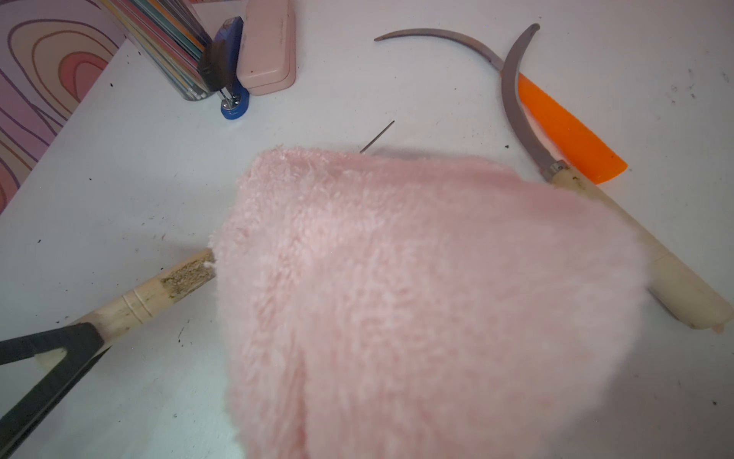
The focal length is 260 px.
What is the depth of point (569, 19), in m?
0.290
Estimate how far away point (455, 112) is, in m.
0.277
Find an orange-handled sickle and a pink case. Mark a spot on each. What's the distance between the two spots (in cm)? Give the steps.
Orange-handled sickle: at (582, 147), depth: about 21.8 cm
Pink case: at (266, 65), depth: about 32.2 cm
Offset across the image: about 33.0 cm
Depth offset = 32.2 - 21.8 = 10.4 cm
Distance = sqrt(offset across the image^2 + depth offset^2) = sqrt(33.0^2 + 10.4^2) = 34.6 cm
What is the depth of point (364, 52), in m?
0.338
